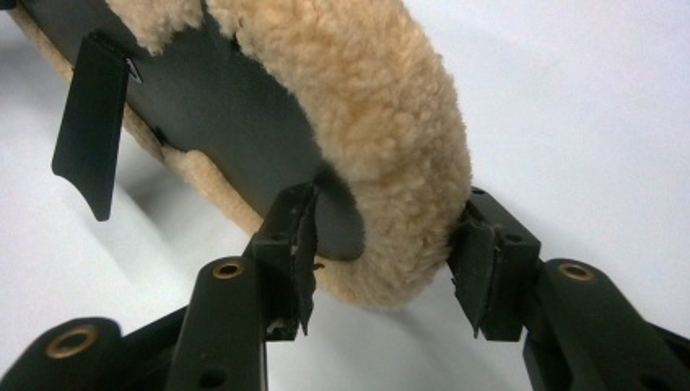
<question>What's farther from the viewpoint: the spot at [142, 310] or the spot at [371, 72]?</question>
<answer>The spot at [142, 310]</answer>
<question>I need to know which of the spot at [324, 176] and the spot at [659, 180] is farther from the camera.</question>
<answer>The spot at [659, 180]</answer>
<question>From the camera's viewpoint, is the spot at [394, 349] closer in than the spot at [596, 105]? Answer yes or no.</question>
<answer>Yes</answer>
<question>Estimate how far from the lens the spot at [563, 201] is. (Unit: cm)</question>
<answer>17.2 cm</answer>
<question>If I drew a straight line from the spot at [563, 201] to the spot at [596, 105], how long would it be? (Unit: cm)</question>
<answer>7.0 cm</answer>
